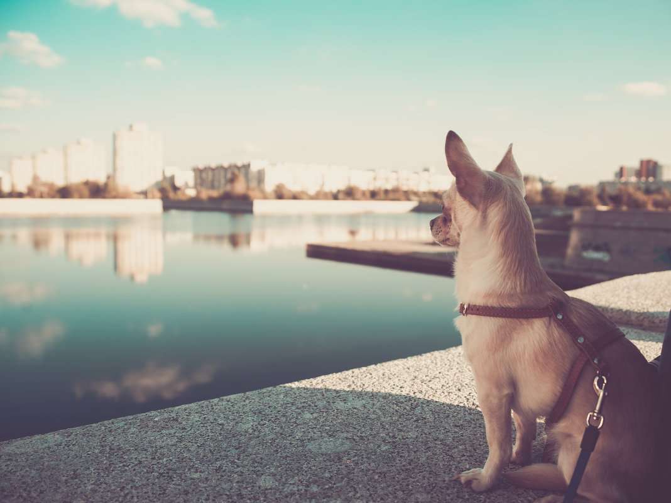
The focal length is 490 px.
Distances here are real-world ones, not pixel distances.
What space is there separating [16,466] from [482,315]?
301cm

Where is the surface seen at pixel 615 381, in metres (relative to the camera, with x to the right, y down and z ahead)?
(1.31, 0.61, 2.27)

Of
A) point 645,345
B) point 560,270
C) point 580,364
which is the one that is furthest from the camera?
point 560,270

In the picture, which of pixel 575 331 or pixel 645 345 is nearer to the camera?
pixel 575 331

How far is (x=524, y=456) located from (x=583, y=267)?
1664 centimetres

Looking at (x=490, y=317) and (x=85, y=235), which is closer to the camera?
(x=490, y=317)

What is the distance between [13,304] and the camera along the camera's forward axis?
16.6 metres

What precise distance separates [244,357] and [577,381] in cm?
919

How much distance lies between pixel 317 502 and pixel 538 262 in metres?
1.80

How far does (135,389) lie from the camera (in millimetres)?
9125

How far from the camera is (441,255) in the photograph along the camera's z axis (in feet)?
69.9

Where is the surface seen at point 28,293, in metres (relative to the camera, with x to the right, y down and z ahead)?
(-11.54, 1.59, 18.25)

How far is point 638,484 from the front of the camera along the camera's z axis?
2.22 metres

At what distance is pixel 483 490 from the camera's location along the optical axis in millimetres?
2781

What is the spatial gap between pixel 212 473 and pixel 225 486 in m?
0.18

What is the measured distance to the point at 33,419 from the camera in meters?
7.86

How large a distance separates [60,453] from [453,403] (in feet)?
9.91

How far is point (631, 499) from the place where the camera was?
2.20m

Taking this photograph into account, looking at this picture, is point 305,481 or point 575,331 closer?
point 575,331

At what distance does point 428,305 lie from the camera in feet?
50.9

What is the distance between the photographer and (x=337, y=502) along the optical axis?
2.72 metres

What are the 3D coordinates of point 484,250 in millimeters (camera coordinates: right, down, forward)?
(781, -5, 2553)

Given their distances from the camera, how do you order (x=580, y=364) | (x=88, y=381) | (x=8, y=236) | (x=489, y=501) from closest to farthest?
1. (x=580, y=364)
2. (x=489, y=501)
3. (x=88, y=381)
4. (x=8, y=236)
